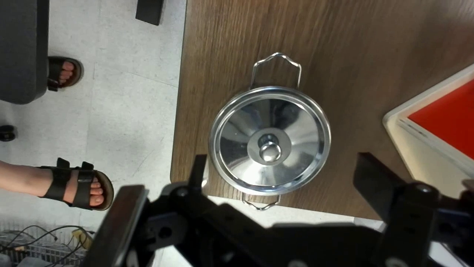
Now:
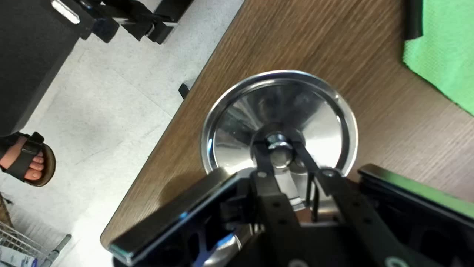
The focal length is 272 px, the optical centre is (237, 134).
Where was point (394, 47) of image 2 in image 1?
out of view
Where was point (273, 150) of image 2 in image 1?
moved
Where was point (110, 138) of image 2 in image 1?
[152, 139]
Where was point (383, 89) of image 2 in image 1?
out of view
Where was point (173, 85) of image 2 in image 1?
hidden
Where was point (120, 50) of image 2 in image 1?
[125, 50]
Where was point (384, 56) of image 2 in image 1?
out of view
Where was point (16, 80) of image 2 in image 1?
[14, 28]
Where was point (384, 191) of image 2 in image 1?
on the gripper
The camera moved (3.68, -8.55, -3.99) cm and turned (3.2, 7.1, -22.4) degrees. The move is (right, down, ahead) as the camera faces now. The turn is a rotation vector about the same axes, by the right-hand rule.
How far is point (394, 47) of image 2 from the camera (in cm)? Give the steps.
Match in image 1: out of view, so can't triangulate
Depth ≈ 20.0 cm
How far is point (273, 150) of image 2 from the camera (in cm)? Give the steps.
Match in image 1: it moved, so can't triangulate
Depth ≈ 15.8 cm
